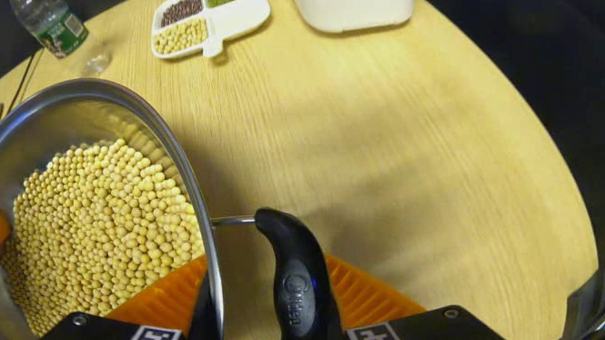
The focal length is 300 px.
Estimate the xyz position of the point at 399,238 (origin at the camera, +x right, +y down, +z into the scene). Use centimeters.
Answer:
(6.7, 5.3, 19.3)

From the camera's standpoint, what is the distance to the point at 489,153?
8.12 inches

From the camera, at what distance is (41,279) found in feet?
0.540

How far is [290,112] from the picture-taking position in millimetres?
246

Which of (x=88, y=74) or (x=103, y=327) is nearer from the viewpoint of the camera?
(x=103, y=327)

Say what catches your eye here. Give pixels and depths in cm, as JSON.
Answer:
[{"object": "pot", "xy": [58, 118], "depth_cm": 17.8}]

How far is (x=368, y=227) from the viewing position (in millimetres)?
199

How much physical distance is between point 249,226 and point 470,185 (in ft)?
0.544

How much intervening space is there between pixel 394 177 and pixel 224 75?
0.193 m

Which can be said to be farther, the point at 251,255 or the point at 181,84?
the point at 181,84

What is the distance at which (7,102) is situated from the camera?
0.345 metres

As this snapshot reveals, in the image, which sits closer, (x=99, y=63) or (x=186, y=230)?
(x=186, y=230)

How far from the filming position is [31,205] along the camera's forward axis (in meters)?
0.192

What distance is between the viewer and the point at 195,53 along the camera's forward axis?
0.974ft

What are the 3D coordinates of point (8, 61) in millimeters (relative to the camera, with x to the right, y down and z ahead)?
(-722, -303, 422)

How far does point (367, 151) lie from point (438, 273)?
114 mm

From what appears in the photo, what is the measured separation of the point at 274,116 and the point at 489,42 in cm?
68.2

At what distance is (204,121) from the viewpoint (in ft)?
0.836
